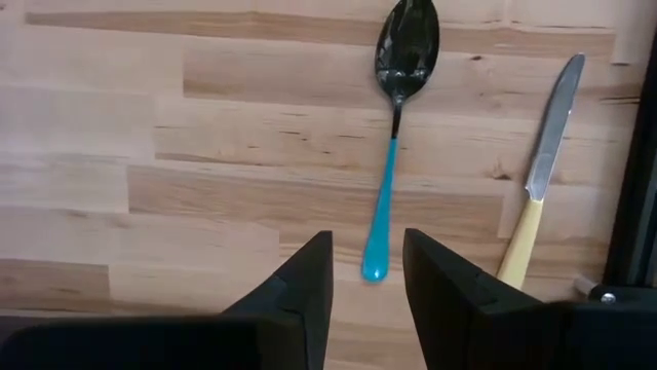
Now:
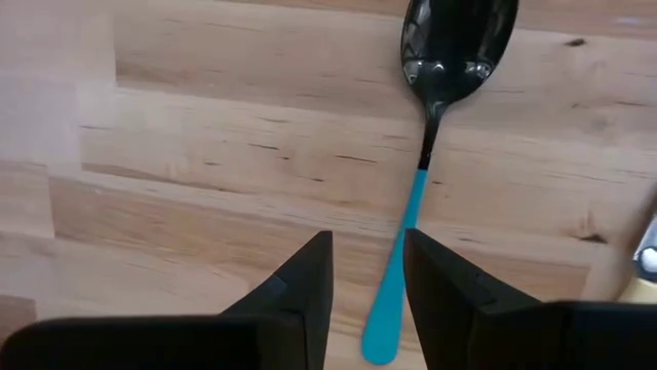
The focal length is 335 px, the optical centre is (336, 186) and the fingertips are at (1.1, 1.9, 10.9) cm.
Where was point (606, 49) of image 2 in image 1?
[493, 62]
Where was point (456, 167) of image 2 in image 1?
[415, 137]
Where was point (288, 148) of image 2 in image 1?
[306, 132]
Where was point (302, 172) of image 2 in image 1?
[315, 148]
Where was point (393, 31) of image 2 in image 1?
[369, 54]
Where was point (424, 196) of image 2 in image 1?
[396, 158]
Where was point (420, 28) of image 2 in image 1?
[386, 50]
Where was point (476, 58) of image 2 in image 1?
[418, 67]
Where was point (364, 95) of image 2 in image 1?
[353, 94]
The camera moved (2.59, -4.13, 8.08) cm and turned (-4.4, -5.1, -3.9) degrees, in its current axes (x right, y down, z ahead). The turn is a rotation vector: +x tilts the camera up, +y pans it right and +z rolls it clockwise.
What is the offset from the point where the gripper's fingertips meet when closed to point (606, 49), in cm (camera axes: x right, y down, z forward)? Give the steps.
Match in image 1: (493, 62)
Lens distortion: small
Without the rotation = (493, 62) rotated by (4.4, 5.1, 3.9) degrees = (547, 38)
Disparity in x = 547 - 606 = -59 px
Pixels from centre = 547 - 336 = 211 px
Depth = (focal length × move right - pixels from centre × move ahead) / disparity = (335 × 2.59 - 211 × 8.08) / (-59) = (867.65 - 1704.88) / (-59) = -837.23 / (-59) = 14.2 cm
Right of the camera ≈ 11.6 cm
Down from the camera ≈ -5.9 cm
Offset = (right, down, depth) - fingertips = (11.6, -5.9, 14.2) - (1.1, 1.9, 10.9) = (10.5, -7.8, 3.3) cm
Between the fingers? no
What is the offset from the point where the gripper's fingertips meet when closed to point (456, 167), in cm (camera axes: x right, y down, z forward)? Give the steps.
Match in image 1: (415, 137)
Lens distortion: small
Without the rotation = (415, 137) rotated by (4.4, 5.1, 3.9) degrees = (453, 116)
Disparity in y = 116 - 167 = -51 px
Pixels from centre = 116 - 186 = -70 px
Depth = (focal length × move down - pixels from centre × move ahead) / disparity = (335 × (-4.13) - (-70) × 8.08) / (-51) = (-1383.55 - (-565.6)) / (-51) = -817.95 / (-51) = 16.0 cm
Right of the camera = (x - centre x) × depth / focal length = (456 - 336) × 16.0 / 335 = 5.7 cm
Down from the camera = (y - centre y) × depth / focal length = (167 - 186) × 16.0 / 335 = -0.9 cm
Offset = (right, down, depth) - fingertips = (5.7, -0.9, 16.0) - (1.1, 1.9, 10.9) = (4.6, -2.8, 5.1) cm
Between the fingers? no
